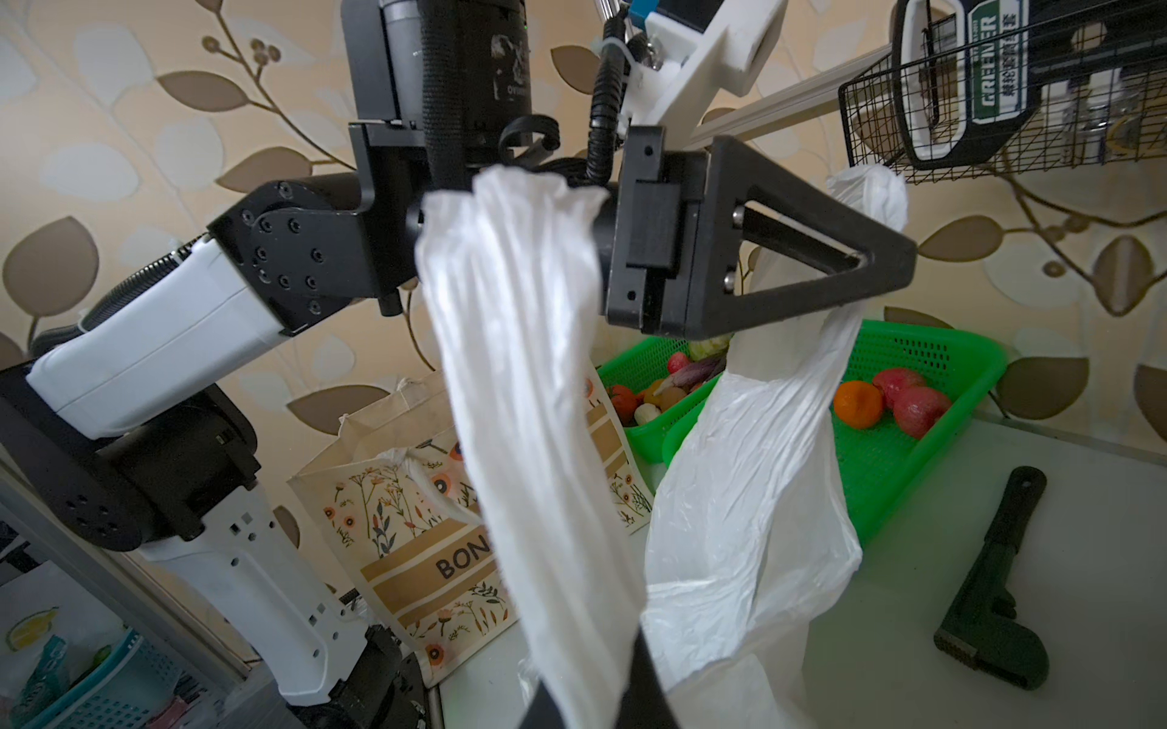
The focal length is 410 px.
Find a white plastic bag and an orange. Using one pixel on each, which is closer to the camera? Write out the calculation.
White plastic bag: pixel (739, 520), depth ≈ 15.8 cm
Orange: pixel (857, 398), depth ≈ 54.6 cm
Depths: 15.8 < 54.6
Closer to the camera: white plastic bag
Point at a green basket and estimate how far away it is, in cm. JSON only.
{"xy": [958, 360], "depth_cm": 51.1}
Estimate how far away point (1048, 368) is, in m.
0.462
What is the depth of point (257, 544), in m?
0.329
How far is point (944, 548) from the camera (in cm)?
40.8
